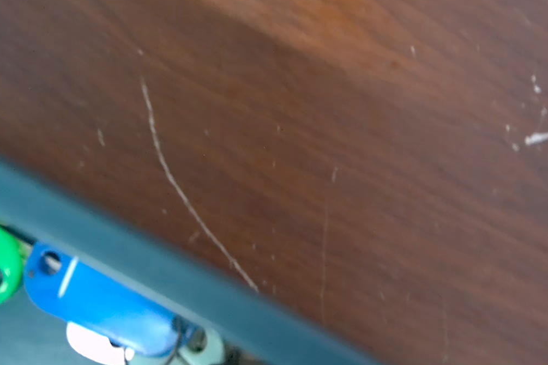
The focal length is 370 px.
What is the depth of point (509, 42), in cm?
13.0
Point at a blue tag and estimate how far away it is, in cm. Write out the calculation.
Location: (73, 292)
Edges: (25, 268), (177, 337)
Apparent size = sqrt((177 - 25)**2 + (337 - 268)**2) = 167 px
Physical size ~ 4.7 cm
Depth = focal length * physical size / apparent size = 370 * 4.7 / 167 = 10.4 cm
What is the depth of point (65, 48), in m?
0.12
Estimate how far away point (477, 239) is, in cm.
12.0
